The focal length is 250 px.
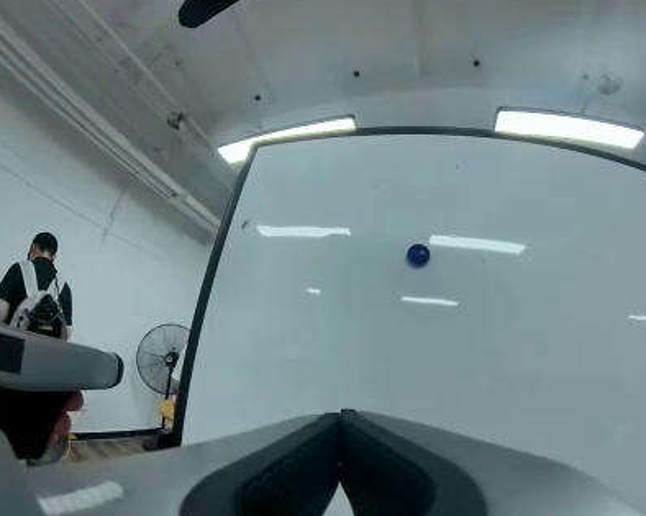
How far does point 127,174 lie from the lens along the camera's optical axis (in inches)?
91.27

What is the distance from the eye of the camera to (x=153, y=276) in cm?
253.0

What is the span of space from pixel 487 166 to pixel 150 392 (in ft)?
10.96

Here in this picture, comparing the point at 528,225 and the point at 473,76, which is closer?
the point at 528,225

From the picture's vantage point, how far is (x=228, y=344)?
1.102 feet

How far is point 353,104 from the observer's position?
2.26m

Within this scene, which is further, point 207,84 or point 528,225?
point 207,84

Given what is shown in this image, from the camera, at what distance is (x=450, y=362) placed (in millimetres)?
251

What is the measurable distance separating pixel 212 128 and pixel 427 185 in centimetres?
317.0

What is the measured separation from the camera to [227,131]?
2765mm

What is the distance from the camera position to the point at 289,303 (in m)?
0.34

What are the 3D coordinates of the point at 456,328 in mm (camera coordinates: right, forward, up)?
(162, 267, -83)

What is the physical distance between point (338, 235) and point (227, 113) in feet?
9.63

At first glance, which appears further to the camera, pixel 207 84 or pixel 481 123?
pixel 207 84

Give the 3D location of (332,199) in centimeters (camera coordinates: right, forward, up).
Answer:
(1.4, 40.1, 9.6)

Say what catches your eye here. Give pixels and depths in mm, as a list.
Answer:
- blue magnet (418, 258): 313 mm

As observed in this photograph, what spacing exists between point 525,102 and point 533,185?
2345 millimetres

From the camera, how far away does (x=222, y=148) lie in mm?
1987
